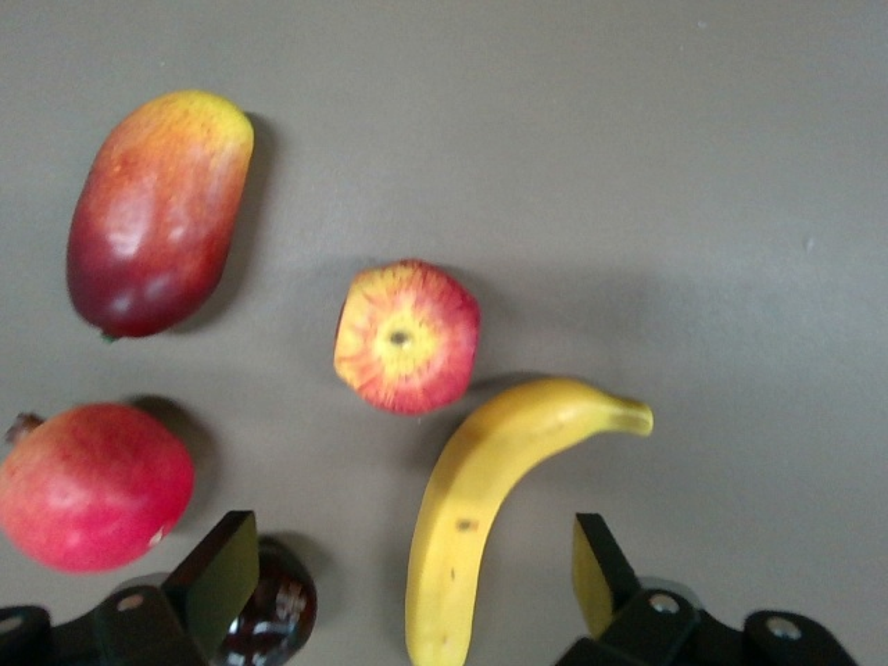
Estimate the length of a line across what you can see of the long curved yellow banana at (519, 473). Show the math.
Physical span ≈ 15.3 cm
Endpoints: (405, 615), (590, 386)
Apparent span = √((590 − 405)² + (615 − 386)²) = 294 px
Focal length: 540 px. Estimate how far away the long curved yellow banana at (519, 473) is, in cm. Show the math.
Distance = focal length × physical span / apparent span = 540 × 15.3 / 294 = 28.1 cm
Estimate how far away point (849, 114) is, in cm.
28.2
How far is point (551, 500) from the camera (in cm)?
30.5
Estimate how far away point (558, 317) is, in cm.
29.2
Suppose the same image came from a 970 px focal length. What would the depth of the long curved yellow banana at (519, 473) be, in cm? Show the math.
Distance = focal length × physical span / apparent span = 970 × 15.3 / 294 = 50.5 cm
